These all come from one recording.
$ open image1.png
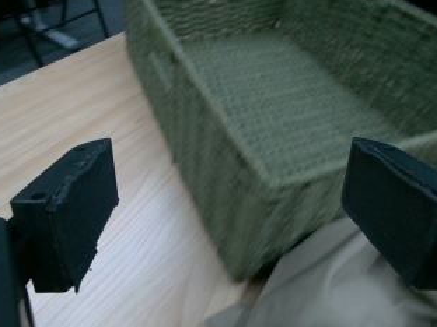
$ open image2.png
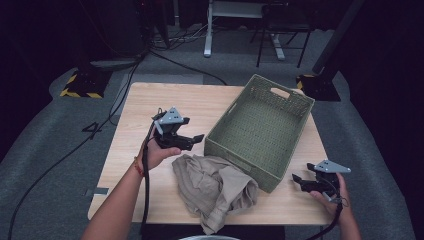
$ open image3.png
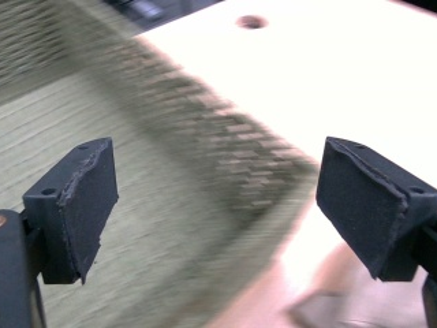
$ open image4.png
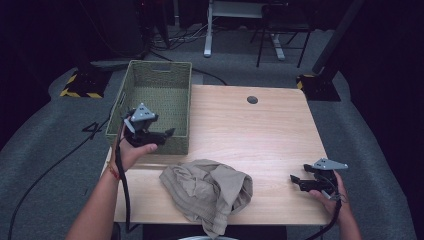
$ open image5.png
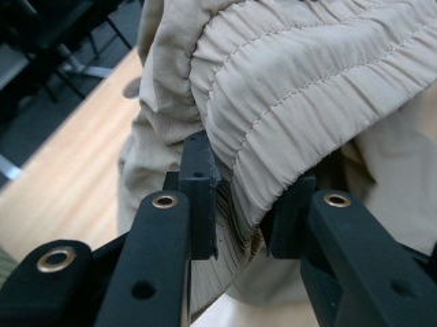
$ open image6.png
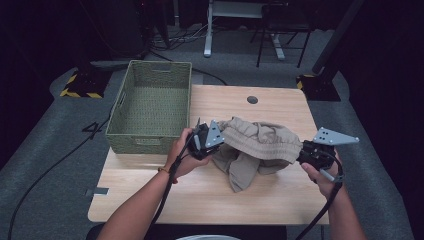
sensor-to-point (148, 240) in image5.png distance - 2.5 inches.
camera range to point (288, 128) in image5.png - 3.5 inches.
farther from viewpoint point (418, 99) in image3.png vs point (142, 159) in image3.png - Point (418, 99) in image3.png.
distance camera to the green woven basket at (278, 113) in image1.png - 14.9 inches.
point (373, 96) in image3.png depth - 15.4 inches.
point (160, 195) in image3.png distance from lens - 11.2 inches.
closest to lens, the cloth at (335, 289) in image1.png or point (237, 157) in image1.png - Point (237, 157) in image1.png.
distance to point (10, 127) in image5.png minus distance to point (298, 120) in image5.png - 69.8 inches.
